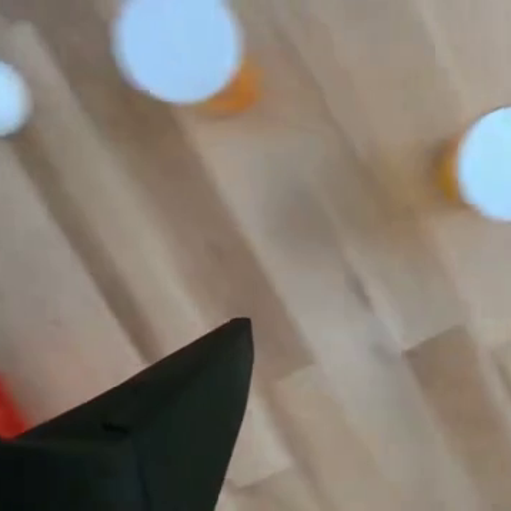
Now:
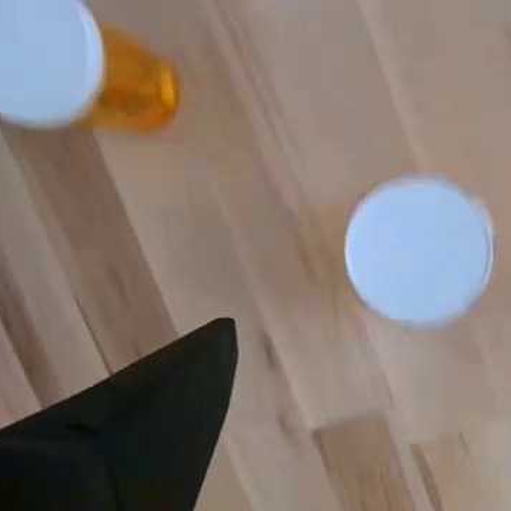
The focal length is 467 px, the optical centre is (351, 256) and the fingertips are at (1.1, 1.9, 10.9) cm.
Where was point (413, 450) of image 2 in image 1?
[490, 353]
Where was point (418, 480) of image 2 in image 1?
[496, 377]
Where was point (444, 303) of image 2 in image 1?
out of view
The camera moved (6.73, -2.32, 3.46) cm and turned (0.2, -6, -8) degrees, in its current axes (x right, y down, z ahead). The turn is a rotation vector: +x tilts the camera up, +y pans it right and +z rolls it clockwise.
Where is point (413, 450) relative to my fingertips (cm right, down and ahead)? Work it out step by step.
In image 1: (490, 353)
Lens distortion: small
With the camera's turn undone = (490, 353) rotated by (-0.2, 6, 8) degrees = (529, 381)
Shift in x = 529 - 413 = 116 px
Pixels from centre = 529 - 351 = 178 px
Depth = (focal length * move right - pixels from centre * move ahead) / shift = (467 * 6.73 - 178 * 3.46) / 116 = (3142.91 - 615.88) / 116 = 2527.03 / 116 = 21.8 cm
Right of the camera = (x - centre x) * depth / focal length = (413 - 351) * 21.8 / 467 = 2.9 cm
Down from the camera = (y - centre y) * depth / focal length = (450 - 256) * 21.8 / 467 = 9.1 cm
From the fingertips = (right, down, depth) - fingertips = (2.9, 9.1, 21.8) - (1.1, 1.9, 10.9) = (1.8, 7.2, 10.9) cm
Would closing now pinch that exact spot? no
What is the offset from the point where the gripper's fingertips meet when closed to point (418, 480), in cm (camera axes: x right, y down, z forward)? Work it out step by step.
In image 1: (496, 377)
Lens distortion: small
With the camera's turn undone = (496, 377) rotated by (-0.2, 6, 8) degrees = (532, 407)
Shift in x = 532 - 418 = 114 px
Pixels from centre = 532 - 351 = 181 px
Depth = (focal length * move right - pixels from centre * move ahead) / shift = (467 * 6.73 - 181 * 3.46) / 114 = (3142.91 - 626.26) / 114 = 2516.65 / 114 = 22.1 cm
Right of the camera = (x - centre x) * depth / focal length = (418 - 351) * 22.1 / 467 = 3.2 cm
Down from the camera = (y - centre y) * depth / focal length = (480 - 256) * 22.1 / 467 = 10.6 cm
From the fingertips = (right, down, depth) - fingertips = (3.2, 10.6, 22.1) - (1.1, 1.9, 10.9) = (2.1, 8.7, 11.2) cm
Would closing now pinch that exact spot? no
